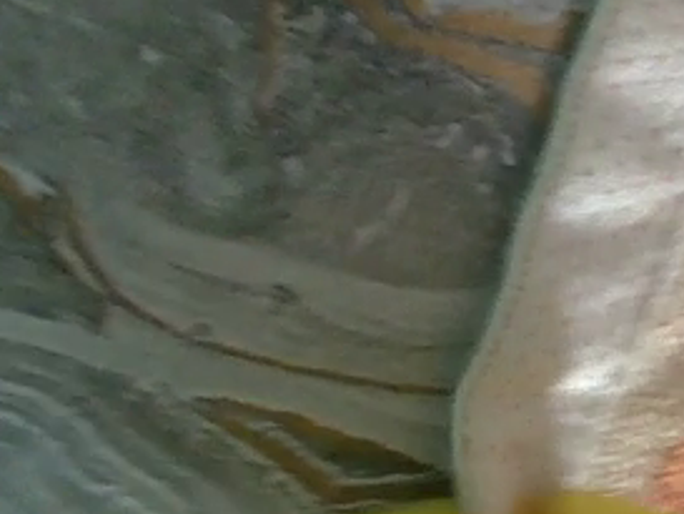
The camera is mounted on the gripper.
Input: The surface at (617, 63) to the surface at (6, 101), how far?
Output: 4.7 centimetres.
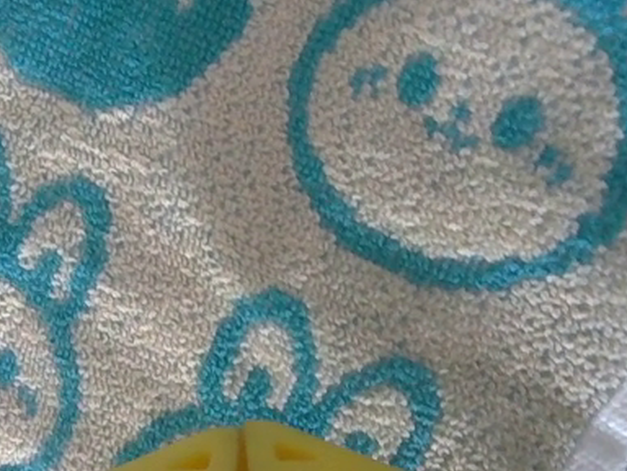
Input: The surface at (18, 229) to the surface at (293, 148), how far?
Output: 5.4 centimetres.
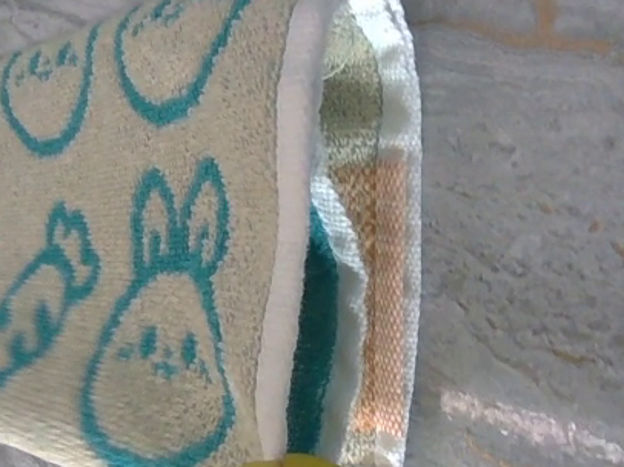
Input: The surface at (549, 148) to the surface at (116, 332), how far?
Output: 10.0 centimetres.
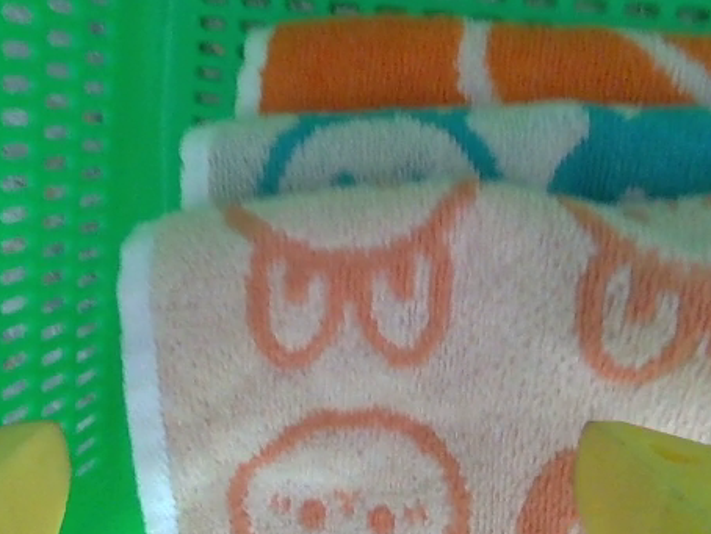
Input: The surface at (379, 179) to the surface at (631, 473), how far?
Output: 6.7 centimetres.
